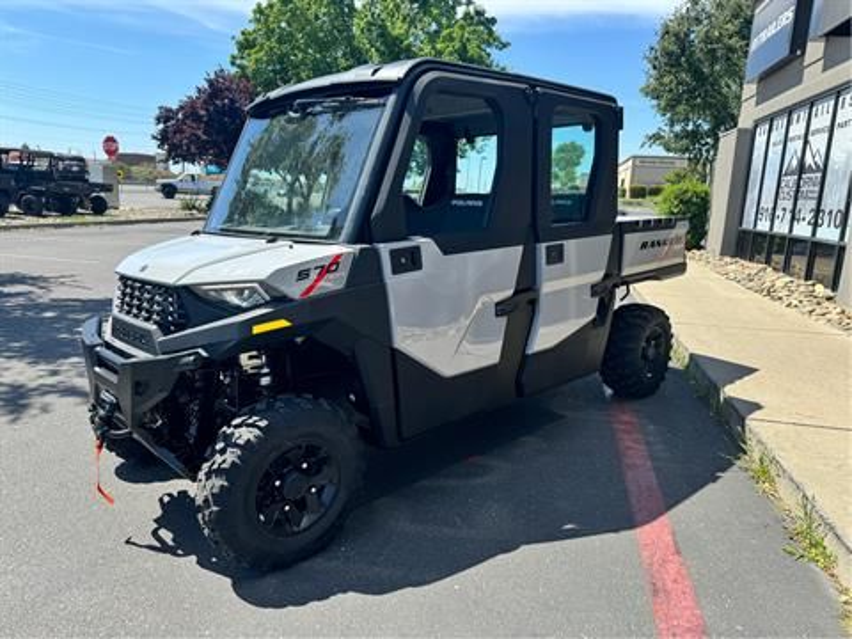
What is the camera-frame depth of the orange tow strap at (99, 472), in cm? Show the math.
Edge pixels: (97, 439), (110, 505)
Real size across the line of sight ≈ 37.1 cm
Apparent size = √((110 − 97)² + (505 − 439)²) = 67 px
Focal length ≈ 650 px
Depth = focal length × real size / apparent size = 650 × 37.1 / 67 = 359.9 cm
